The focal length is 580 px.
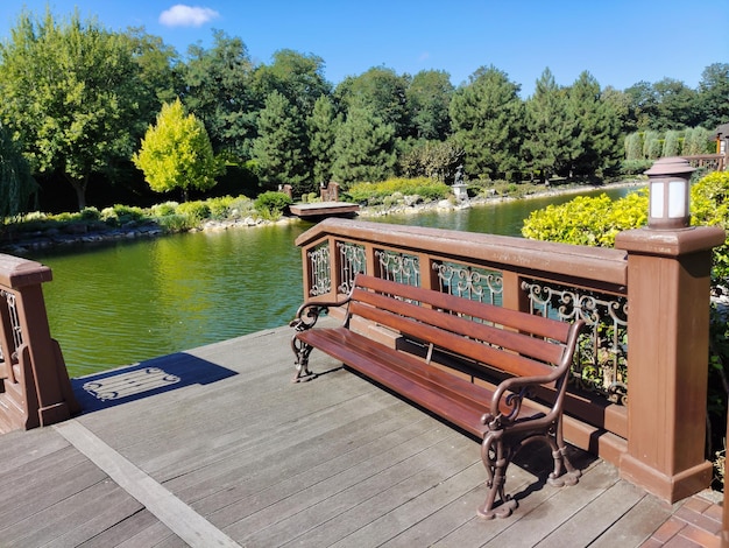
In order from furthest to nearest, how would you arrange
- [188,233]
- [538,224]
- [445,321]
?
[188,233], [538,224], [445,321]

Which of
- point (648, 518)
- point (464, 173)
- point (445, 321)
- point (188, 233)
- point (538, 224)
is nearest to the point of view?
point (648, 518)

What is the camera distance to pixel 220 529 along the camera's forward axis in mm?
2650

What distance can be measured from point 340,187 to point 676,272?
35071mm

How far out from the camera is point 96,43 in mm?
31062

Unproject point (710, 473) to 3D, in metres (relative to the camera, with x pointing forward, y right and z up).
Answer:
(2.71, 1.62, -0.93)

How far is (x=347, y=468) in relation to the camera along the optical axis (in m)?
3.13

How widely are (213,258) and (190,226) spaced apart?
945cm

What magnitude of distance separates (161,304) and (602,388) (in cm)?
1139

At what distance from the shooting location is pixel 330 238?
579 cm

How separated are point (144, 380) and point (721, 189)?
4.81 m

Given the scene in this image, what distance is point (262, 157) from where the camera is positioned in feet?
124

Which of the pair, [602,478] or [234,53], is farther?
[234,53]

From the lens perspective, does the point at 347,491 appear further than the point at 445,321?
No

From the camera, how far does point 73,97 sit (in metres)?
28.8

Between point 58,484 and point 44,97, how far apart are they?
99.9ft

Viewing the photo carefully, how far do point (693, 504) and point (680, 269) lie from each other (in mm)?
1063

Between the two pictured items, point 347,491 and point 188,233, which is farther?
point 188,233

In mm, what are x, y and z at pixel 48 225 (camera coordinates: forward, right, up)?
(24812, -13519, 2066)

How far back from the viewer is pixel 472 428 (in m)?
2.69

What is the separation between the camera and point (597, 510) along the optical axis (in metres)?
2.61

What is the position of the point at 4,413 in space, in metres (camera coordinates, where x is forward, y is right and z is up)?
(4.16, -2.58, -1.00)

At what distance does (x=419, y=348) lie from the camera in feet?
15.1
